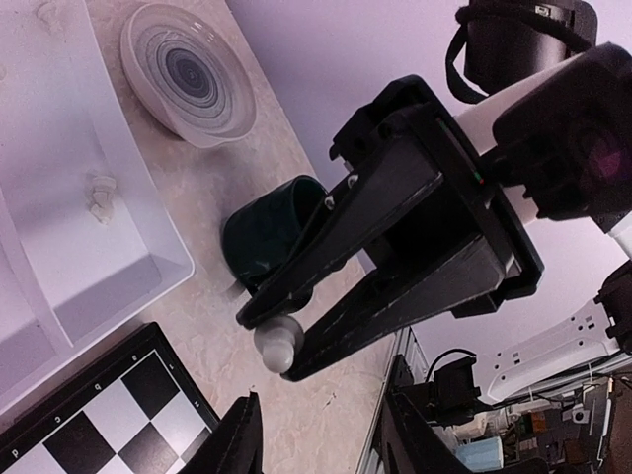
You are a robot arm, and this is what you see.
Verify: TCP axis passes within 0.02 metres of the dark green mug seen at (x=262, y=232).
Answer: Nope.
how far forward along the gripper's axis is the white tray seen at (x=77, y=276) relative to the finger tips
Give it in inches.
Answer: 3.5 inches.
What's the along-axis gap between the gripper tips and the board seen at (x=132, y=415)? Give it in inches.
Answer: 1.6 inches.
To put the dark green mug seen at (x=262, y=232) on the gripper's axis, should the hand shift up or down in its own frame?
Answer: Down.
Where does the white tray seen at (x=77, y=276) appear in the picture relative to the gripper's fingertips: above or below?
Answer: Above.
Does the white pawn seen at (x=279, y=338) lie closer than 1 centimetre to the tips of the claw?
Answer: Nope.
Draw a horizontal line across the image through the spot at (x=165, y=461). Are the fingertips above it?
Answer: Yep.
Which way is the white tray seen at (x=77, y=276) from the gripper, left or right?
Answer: Left.
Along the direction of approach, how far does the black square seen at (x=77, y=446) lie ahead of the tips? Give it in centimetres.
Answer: 0.6 centimetres.
